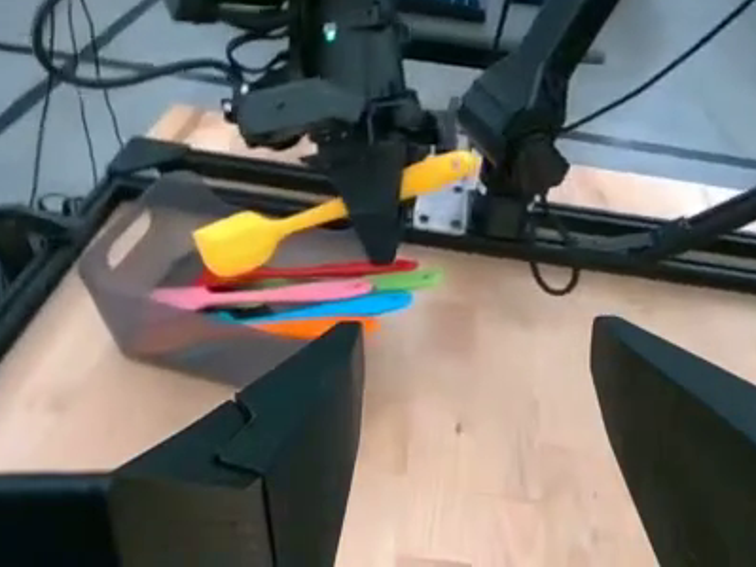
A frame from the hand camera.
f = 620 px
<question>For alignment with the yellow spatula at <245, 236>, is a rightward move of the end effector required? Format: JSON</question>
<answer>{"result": false}</answer>
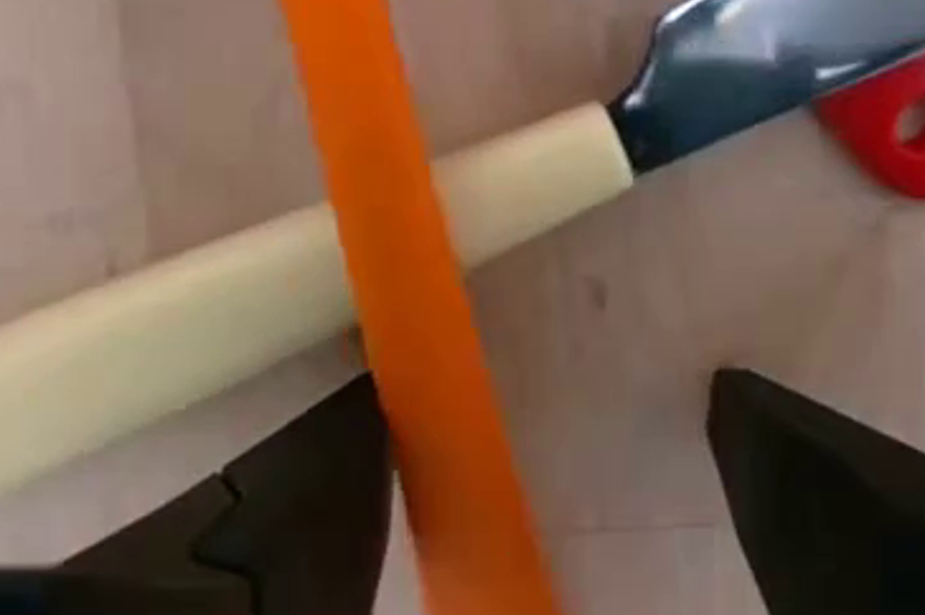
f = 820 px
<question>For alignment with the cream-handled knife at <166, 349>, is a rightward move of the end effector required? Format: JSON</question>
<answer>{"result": false}</answer>
